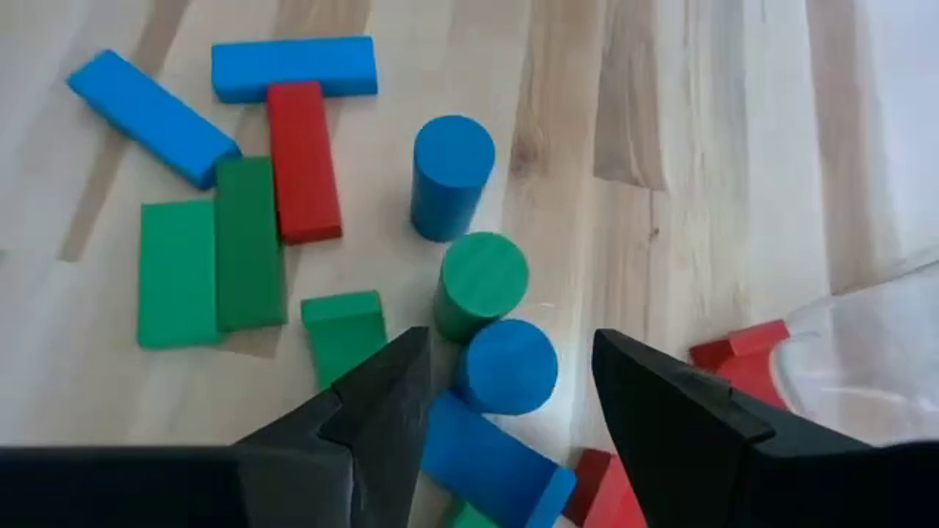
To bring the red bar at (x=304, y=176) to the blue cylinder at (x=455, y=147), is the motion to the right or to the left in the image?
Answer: right
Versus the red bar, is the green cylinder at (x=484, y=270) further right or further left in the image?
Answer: right
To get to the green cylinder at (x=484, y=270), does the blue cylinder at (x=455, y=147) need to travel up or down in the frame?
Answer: down
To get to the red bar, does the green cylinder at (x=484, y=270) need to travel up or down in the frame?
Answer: up
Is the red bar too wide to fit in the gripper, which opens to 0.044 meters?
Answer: no
